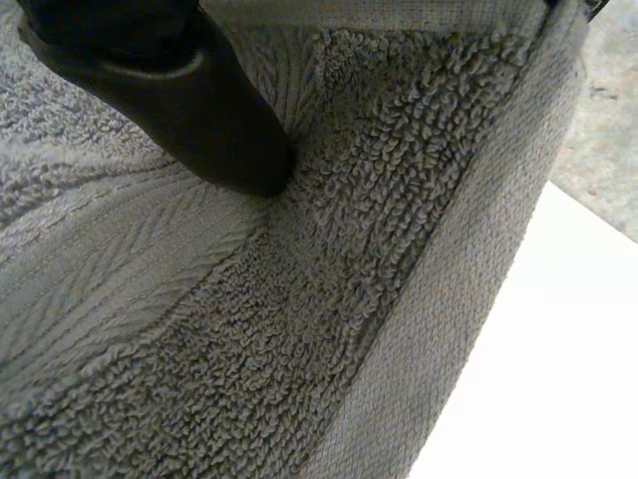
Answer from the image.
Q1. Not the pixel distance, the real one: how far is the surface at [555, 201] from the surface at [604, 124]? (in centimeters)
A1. 10.3 cm

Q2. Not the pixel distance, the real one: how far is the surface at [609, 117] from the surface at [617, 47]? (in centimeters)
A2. 7.2 cm

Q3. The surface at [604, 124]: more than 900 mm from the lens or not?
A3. no

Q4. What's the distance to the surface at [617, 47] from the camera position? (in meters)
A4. 0.414 m

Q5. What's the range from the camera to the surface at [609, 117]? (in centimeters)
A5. 44.1 cm

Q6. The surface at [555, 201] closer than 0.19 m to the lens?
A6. no

